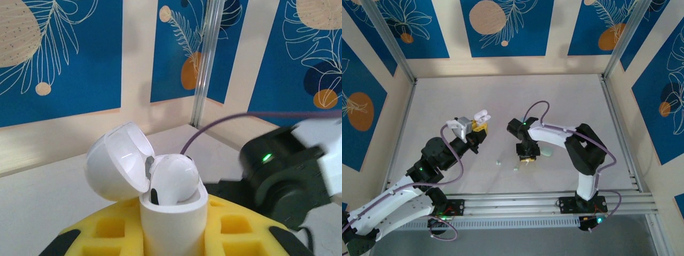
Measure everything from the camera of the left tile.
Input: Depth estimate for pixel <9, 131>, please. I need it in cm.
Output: 52.8
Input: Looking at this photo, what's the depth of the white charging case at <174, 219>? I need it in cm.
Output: 5.5
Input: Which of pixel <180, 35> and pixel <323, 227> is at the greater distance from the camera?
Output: pixel <180, 35>
